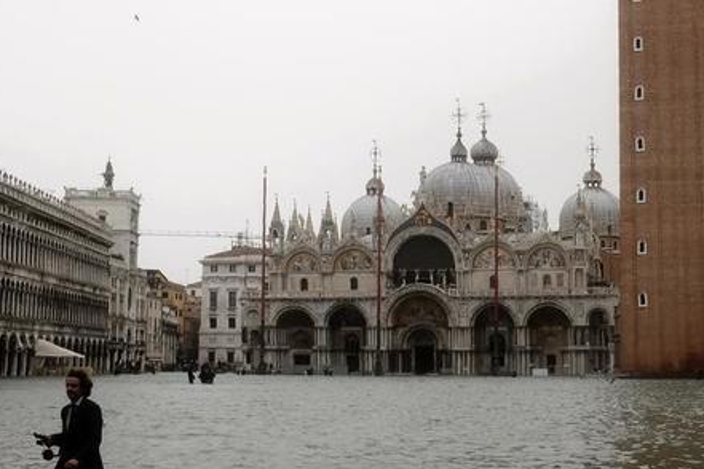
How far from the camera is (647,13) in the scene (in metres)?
64.5

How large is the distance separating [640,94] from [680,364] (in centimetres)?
1495

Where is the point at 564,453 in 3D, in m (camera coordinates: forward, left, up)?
(15.16, -2.79, -2.88)

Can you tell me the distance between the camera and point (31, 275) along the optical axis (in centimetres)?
6871

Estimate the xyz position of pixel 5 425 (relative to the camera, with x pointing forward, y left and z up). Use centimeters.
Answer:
(2095, 620, -342)

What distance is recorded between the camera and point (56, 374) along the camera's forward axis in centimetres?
7222

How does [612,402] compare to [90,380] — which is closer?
[90,380]

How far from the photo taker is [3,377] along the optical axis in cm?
6108

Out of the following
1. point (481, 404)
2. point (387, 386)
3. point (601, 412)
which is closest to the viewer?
point (601, 412)

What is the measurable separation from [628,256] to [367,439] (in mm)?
47830

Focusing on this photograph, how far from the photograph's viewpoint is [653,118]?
63585 mm

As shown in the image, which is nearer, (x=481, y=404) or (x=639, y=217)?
(x=481, y=404)

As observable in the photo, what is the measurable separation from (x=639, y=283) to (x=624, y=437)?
46796 mm

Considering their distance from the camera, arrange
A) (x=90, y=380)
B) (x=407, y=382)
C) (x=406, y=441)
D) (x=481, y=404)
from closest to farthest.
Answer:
1. (x=90, y=380)
2. (x=406, y=441)
3. (x=481, y=404)
4. (x=407, y=382)

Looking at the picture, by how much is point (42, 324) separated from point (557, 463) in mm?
60146

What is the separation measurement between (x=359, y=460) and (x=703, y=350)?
50.8 metres

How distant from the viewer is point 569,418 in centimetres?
2348

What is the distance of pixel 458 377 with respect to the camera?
246 ft

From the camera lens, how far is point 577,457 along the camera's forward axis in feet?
48.0

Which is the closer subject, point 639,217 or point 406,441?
point 406,441

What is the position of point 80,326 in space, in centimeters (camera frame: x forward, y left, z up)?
(7847, 1819, -617)

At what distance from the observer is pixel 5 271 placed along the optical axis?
64.1 metres

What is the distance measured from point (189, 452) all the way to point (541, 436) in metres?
5.94
